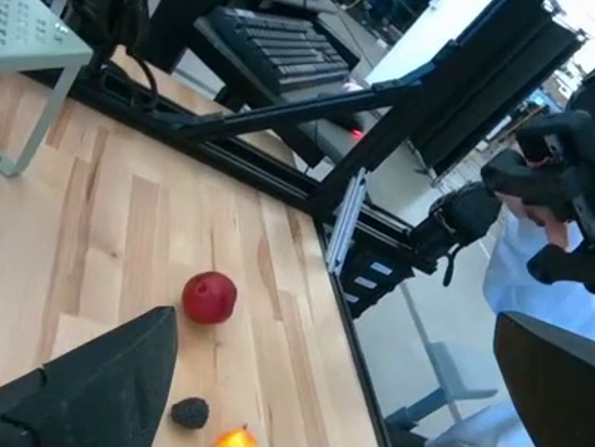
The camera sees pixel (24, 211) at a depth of 0.38 metres.
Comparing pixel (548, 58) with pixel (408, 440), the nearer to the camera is pixel (408, 440).
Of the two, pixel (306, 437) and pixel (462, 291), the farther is pixel (462, 291).
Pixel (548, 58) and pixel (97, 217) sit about 4.02 metres from each other.
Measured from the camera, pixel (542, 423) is 0.09 metres away.
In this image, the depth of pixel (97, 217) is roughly 0.43 metres.
